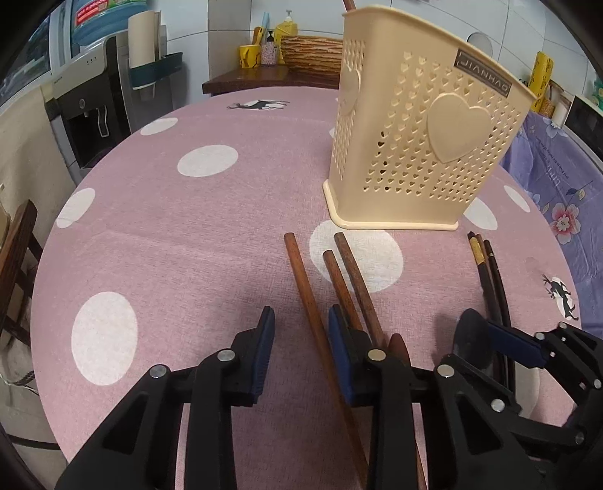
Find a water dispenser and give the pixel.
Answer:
[94,112]

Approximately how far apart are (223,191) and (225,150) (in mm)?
81

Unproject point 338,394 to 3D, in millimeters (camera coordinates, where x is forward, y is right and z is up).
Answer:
(105, 20, -75)

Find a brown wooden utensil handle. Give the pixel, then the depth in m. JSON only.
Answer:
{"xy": [307, 297], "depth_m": 0.133}

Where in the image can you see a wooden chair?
(14, 256)

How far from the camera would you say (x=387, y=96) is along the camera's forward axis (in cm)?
9.3

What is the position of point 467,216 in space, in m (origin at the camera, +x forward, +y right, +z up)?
(0.207, 0.183, 0.040)

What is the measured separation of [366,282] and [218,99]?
0.45m

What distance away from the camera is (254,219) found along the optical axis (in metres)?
0.17

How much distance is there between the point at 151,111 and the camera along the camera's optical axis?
0.51m

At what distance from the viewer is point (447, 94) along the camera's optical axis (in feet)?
0.28

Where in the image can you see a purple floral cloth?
(565, 181)

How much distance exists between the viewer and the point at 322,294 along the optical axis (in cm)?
14.1

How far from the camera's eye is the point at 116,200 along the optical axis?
0.593ft

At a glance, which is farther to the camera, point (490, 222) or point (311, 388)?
point (490, 222)

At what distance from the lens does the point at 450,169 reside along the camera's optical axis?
0.13m

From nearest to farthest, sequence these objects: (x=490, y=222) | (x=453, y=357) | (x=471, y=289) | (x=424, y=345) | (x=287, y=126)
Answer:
(x=453, y=357)
(x=424, y=345)
(x=471, y=289)
(x=490, y=222)
(x=287, y=126)

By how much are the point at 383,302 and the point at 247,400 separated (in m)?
0.11

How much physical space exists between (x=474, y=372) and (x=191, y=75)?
91.1 centimetres

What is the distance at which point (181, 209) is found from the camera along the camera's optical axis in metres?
0.18

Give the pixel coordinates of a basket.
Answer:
(297, 52)
